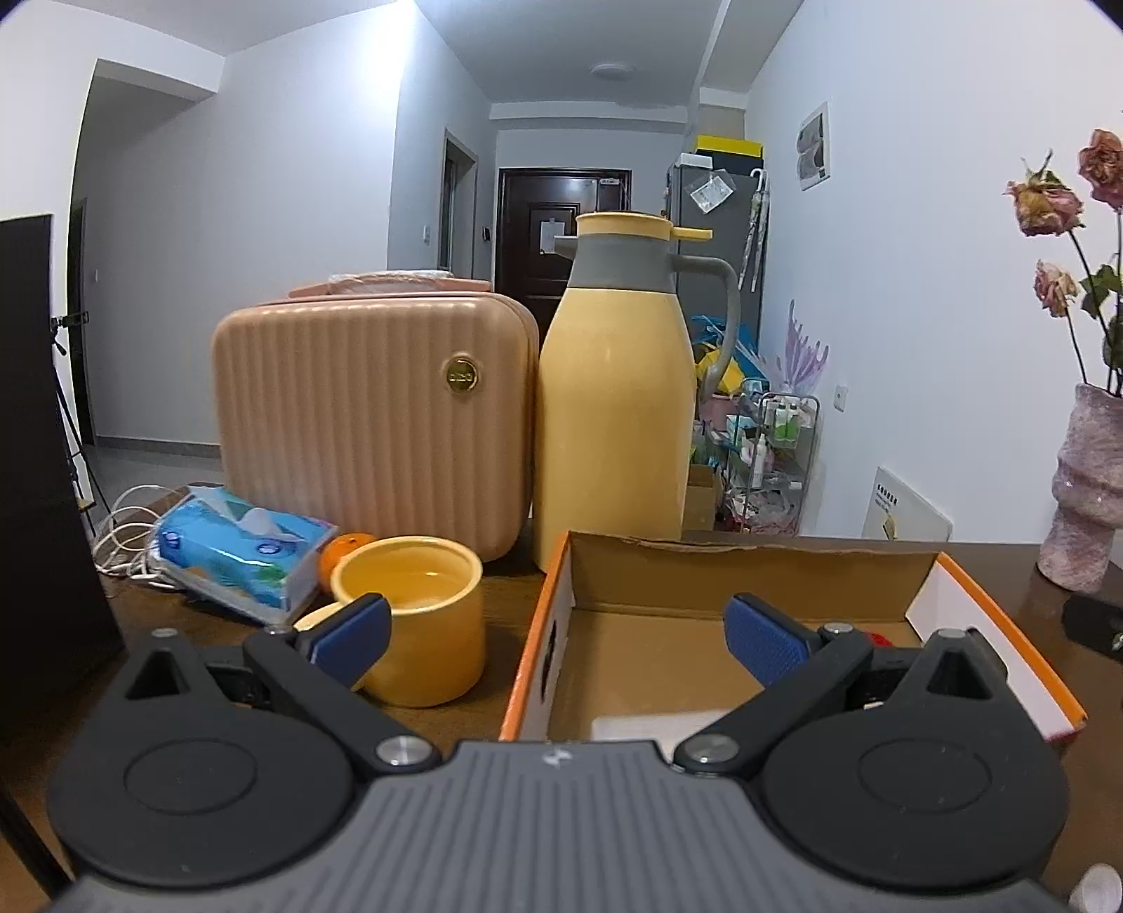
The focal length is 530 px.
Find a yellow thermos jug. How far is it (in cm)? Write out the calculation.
Position in the image: (618, 422)
Edge pixels: (538, 383), (697, 405)
Size in the image = √((697 - 538)² + (405 - 383)²) = 161 px
Actual size ≈ 13.5 cm
Depth = focal length × actual size / size in the image = 530 × 13.5 / 161 = 44.4 cm
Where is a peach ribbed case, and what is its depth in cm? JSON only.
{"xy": [373, 422], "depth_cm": 41.3}
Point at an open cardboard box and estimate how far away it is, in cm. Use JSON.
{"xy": [745, 562], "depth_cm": 38.3}
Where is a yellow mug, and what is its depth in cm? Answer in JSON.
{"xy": [415, 619], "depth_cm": 27.5}
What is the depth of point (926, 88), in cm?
86.8
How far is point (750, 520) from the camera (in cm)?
206.2
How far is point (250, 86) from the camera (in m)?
2.104
